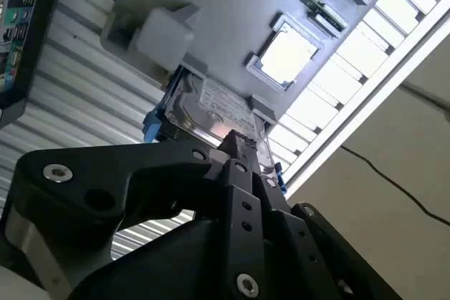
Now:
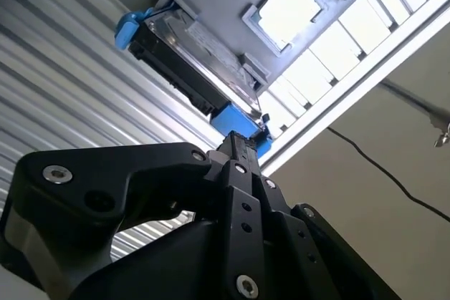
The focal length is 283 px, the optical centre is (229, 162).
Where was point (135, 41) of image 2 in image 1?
[160, 133]
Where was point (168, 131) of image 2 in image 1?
hidden
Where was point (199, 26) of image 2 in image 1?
[209, 83]
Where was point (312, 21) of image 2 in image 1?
[311, 59]
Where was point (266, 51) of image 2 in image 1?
[272, 91]
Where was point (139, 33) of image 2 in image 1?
[162, 127]
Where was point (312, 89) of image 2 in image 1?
[320, 115]
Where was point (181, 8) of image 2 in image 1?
[191, 72]
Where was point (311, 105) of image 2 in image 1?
[321, 130]
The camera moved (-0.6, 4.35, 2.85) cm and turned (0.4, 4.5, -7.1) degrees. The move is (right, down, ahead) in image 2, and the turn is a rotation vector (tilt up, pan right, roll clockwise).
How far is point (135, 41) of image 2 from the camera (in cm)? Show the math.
In image 1: (160, 133)
Lens distortion: small
Without the rotation = (160, 133) rotated by (-0.4, -4.5, 7.1) degrees = (140, 124)
Parallax in y = 124 − 41 = 83 px
Pixels from centre = 124 − 162 = -38 px
Depth = (focal length × move down − pixels from centre × move ahead) / parallax = (283 × 4.35 − (-38) × 2.85) / 83 = (1231.05 − (-108.3)) / 83 = 1339.35 / 83 = 16.1 cm
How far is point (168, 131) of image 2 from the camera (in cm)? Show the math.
In image 1: hidden, so can't triangulate
Depth ≈ 36.3 cm
